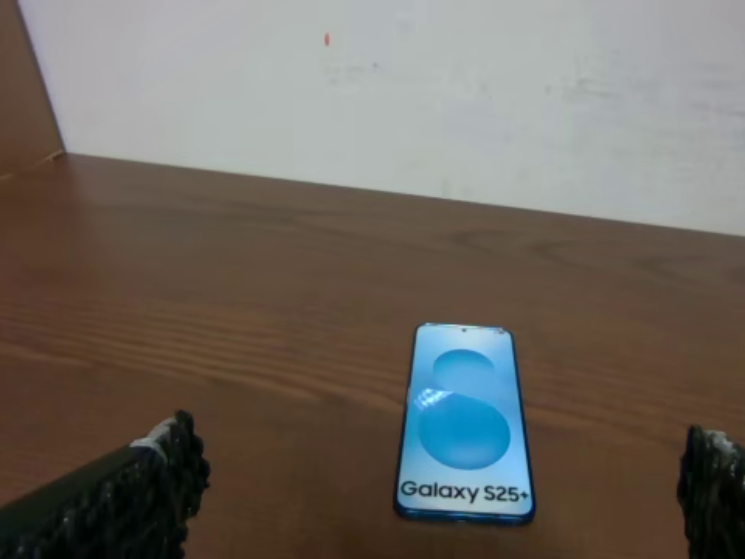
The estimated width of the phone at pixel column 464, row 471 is 7.4 centimeters.
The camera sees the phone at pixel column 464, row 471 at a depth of 28.0 centimeters.
